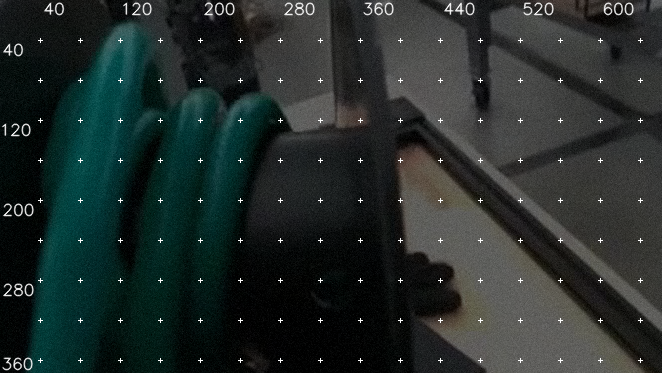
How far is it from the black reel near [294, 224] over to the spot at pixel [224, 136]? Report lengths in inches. 0.7 inches
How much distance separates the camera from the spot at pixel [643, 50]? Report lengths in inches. 62.7 inches
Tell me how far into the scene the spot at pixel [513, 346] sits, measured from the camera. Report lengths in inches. 19.1 inches
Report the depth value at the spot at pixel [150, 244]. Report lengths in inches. 3.4 inches
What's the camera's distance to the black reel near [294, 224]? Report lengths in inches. 3.5 inches
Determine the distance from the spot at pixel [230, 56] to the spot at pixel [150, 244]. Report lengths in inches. 118.4 inches
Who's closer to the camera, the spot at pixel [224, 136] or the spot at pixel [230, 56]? the spot at pixel [224, 136]
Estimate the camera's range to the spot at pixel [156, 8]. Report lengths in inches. 86.6 inches
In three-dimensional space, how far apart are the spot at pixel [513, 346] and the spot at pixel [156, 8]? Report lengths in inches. 78.8 inches
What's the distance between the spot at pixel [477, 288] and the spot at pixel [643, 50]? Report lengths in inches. 50.4 inches
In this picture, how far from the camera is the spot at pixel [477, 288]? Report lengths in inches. 21.4 inches
